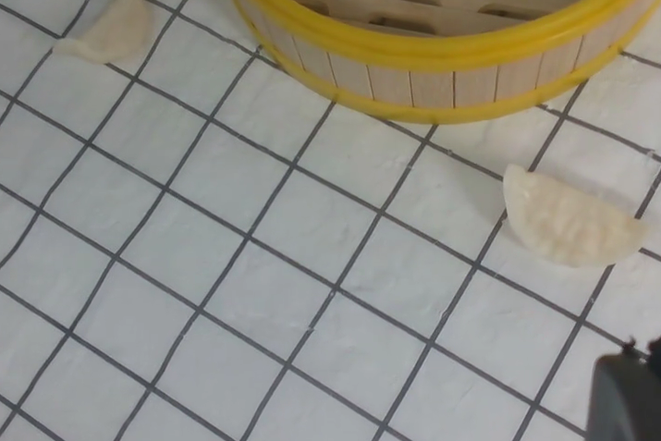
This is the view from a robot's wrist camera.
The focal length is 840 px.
[INFO] the pale toy dumpling near (x=571, y=227) longest dimension (cm): 5.4
[INFO] width across the pale toy dumpling near (x=571, y=227) (cm): 3.1
